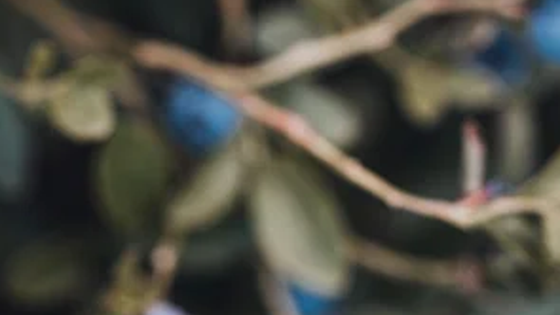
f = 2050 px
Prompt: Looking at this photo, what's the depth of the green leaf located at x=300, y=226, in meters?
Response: 0.183 m.

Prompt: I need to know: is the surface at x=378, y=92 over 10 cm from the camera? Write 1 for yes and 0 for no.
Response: 1

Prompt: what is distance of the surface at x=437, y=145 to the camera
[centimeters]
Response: 21.0 cm.

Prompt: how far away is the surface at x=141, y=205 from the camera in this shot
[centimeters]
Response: 18.2 cm.

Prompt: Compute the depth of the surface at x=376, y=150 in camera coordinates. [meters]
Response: 0.211 m.

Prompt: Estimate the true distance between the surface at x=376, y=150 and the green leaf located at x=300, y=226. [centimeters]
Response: 3.2 cm.

